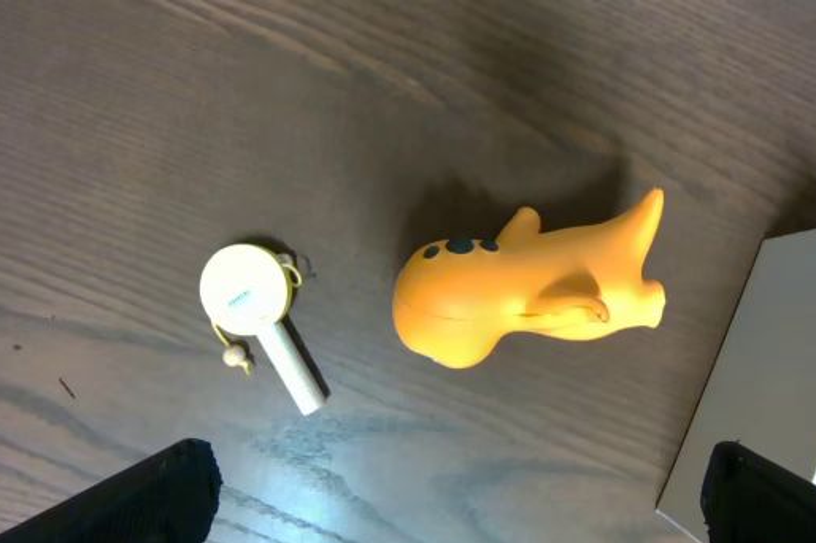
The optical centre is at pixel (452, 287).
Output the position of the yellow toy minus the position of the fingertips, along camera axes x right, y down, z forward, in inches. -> [1.9, -1.4, 6.0]
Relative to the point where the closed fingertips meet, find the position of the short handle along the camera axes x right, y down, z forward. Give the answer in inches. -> [-3.8, -0.2, 7.5]
